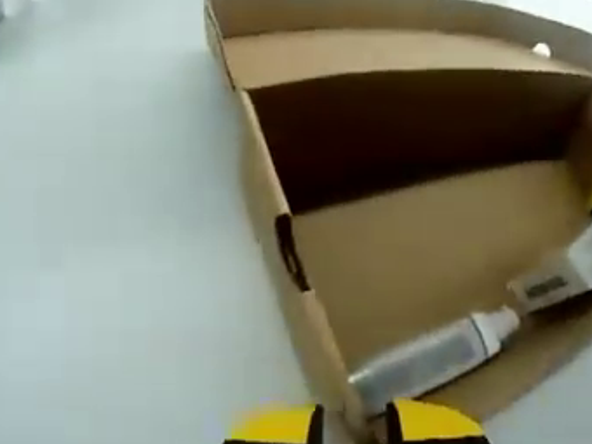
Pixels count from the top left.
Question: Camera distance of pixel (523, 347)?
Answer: Depth: 168 mm.

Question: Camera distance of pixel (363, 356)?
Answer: Depth: 188 mm.

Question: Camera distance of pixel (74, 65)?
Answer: Depth: 271 mm.

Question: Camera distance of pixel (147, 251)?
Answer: Depth: 208 mm.

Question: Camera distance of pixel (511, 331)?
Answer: Depth: 180 mm.

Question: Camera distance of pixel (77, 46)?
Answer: Depth: 283 mm.

